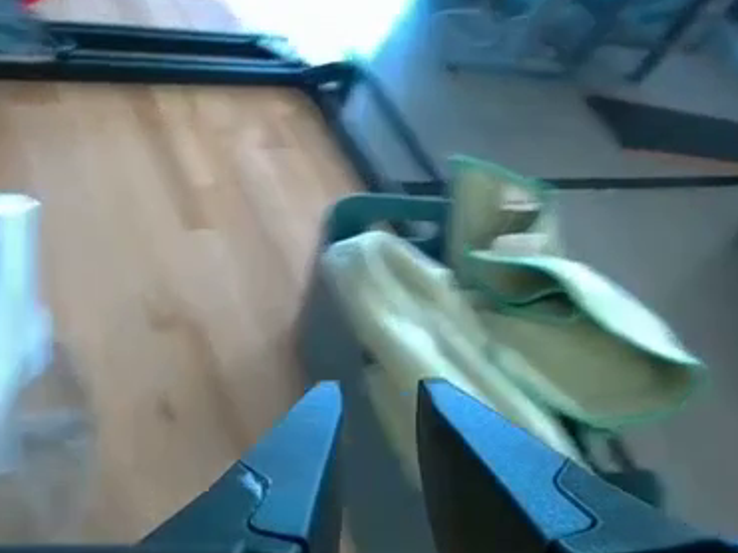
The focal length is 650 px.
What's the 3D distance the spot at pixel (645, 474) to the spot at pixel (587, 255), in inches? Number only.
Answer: 82
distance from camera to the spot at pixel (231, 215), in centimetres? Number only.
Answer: 59
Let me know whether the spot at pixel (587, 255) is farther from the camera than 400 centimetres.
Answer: No
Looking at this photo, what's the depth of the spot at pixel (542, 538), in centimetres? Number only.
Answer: 6
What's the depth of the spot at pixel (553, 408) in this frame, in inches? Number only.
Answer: 16
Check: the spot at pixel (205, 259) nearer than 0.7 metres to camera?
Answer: Yes
